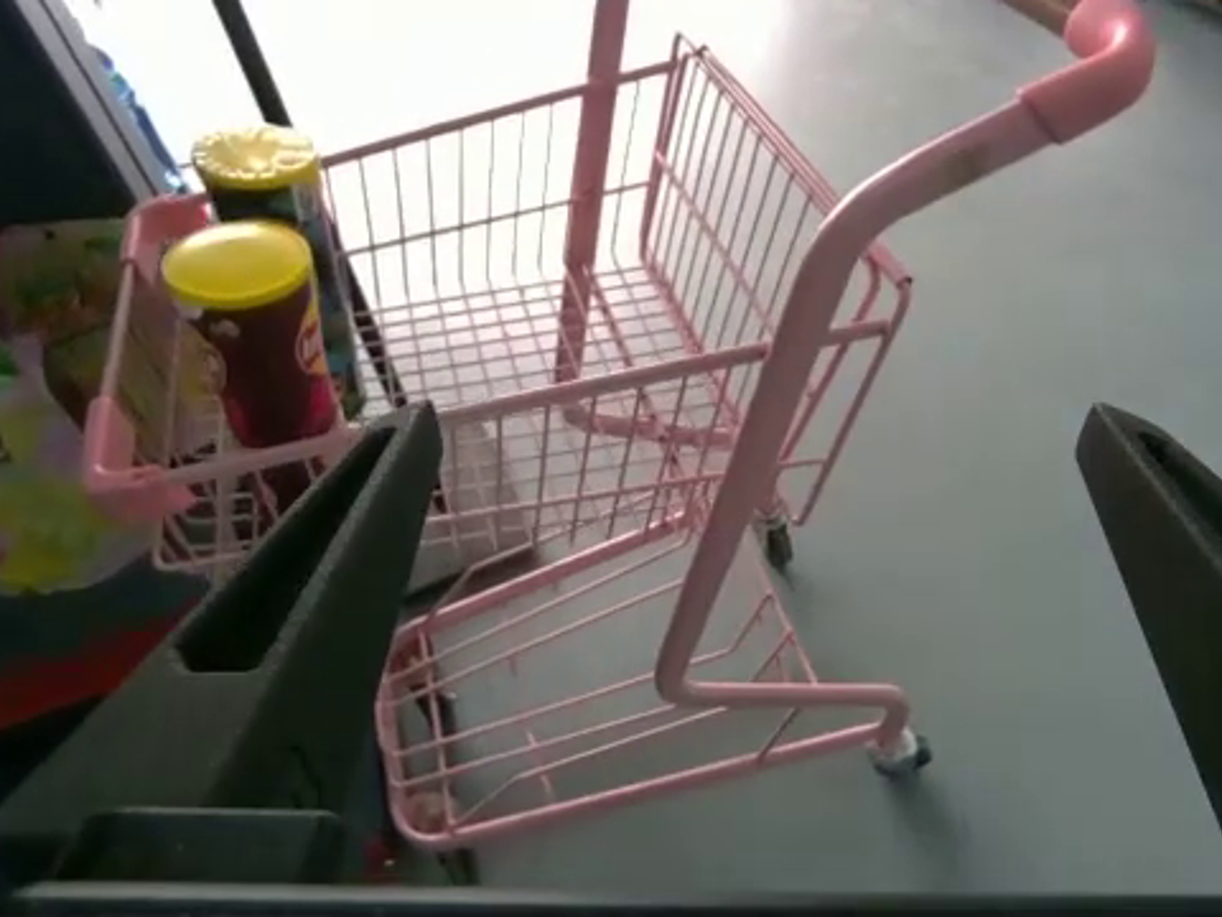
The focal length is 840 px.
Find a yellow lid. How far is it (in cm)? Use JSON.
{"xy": [240, 263], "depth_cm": 41.7}
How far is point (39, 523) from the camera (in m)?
0.61
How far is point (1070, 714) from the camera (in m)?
1.12
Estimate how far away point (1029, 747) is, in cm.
108.8
